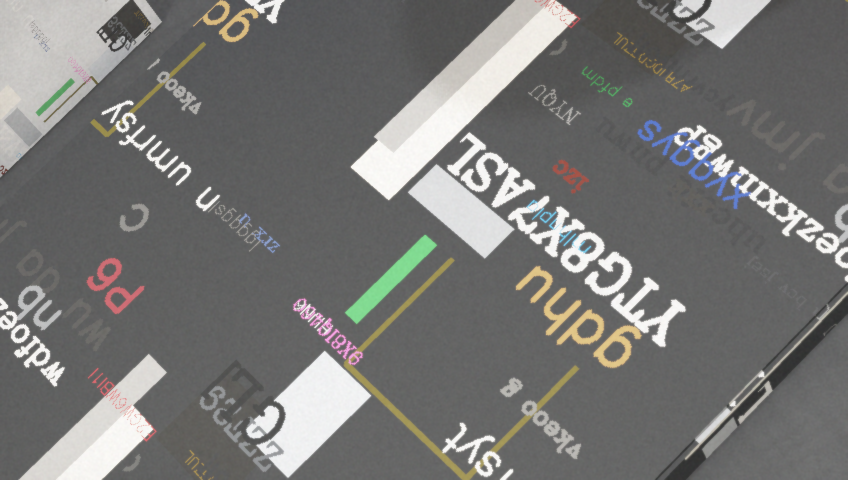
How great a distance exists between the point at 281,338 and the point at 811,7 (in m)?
0.13

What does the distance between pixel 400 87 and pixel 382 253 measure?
42 mm

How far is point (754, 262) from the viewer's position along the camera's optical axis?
1.259 feet

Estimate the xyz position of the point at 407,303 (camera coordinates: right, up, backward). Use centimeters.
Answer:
(-0.3, -1.3, -40.4)

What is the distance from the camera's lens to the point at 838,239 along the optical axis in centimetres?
38.1

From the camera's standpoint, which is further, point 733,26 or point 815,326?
point 733,26

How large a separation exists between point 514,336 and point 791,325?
0.06 m

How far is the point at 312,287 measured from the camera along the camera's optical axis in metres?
0.41

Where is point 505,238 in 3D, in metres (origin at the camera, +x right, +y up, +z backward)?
(0.017, 0.000, -0.404)

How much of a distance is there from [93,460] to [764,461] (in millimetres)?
142

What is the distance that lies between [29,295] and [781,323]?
0.17m

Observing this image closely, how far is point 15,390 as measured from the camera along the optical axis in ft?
1.39

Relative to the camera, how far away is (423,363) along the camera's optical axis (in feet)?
1.30

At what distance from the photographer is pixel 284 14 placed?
45.0cm

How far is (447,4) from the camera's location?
43.7 cm

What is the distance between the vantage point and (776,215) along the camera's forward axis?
0.39m

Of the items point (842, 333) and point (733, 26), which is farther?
point (733, 26)

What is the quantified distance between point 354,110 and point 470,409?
0.08 m

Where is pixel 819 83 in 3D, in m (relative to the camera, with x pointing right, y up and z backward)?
(0.082, 0.033, -0.398)

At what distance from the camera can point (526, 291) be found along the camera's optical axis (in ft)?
1.30
